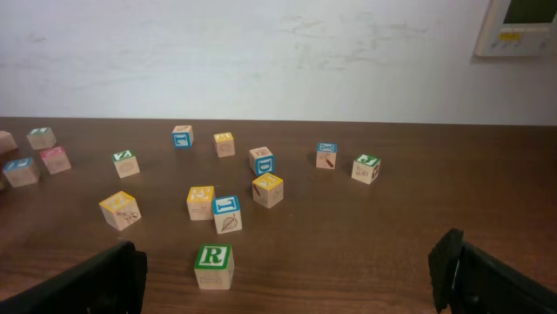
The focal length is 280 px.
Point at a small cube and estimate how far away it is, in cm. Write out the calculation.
Position in the image: (366, 162)
Edges: (363, 182), (368, 155)
Apparent span = √((368 - 363)² + (182 - 155)²) = 27 px
Physical span ≈ 4.0 cm
Depth = focal length · physical span / apparent span = 280 · 4.0 / 27 = 41.5 cm
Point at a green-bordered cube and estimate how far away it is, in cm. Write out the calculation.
Position in the image: (124, 160)
Edges: (122, 151), (129, 174)
Apparent span = √((129 - 122)² + (174 - 151)²) = 24 px
Physical span ≈ 3.8 cm
Depth = focal length · physical span / apparent span = 280 · 3.8 / 24 = 44.3 cm
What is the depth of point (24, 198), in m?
0.397
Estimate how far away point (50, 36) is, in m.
0.569
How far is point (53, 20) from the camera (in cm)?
55.2
